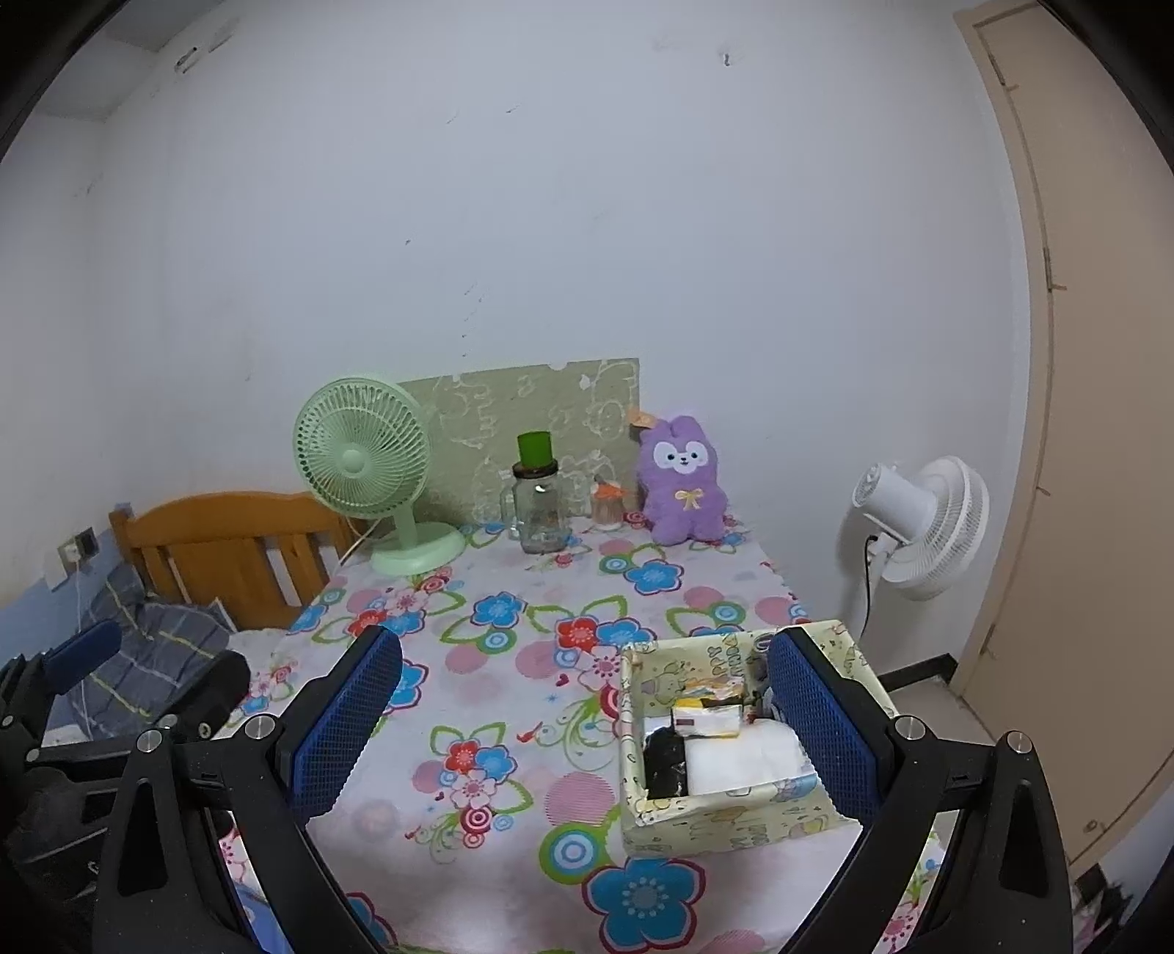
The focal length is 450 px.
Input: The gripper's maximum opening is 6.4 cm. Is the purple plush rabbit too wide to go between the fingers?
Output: yes
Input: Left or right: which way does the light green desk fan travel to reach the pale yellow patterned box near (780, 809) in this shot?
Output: right
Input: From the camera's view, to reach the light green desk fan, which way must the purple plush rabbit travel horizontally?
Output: left
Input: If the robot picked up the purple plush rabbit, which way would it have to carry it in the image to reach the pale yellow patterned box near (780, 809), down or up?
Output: down
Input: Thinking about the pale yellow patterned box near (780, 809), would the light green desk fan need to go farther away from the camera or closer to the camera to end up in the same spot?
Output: closer
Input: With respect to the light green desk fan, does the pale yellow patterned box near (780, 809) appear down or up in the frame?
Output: down
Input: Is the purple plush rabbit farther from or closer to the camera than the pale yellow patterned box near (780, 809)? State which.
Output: farther
